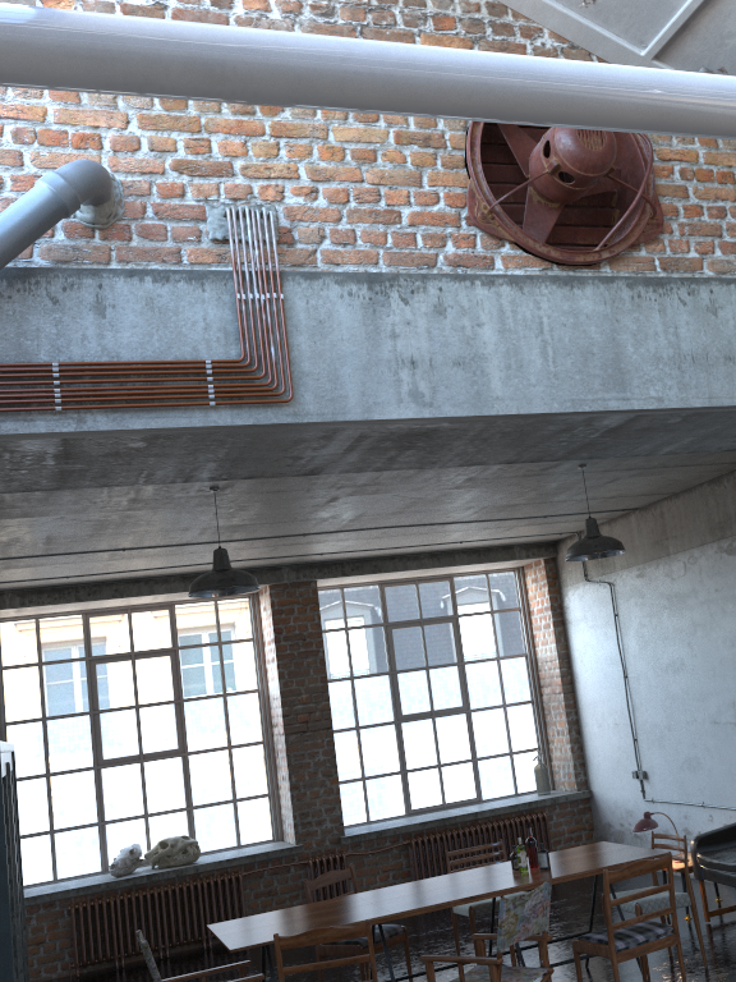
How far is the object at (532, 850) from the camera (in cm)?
830.9
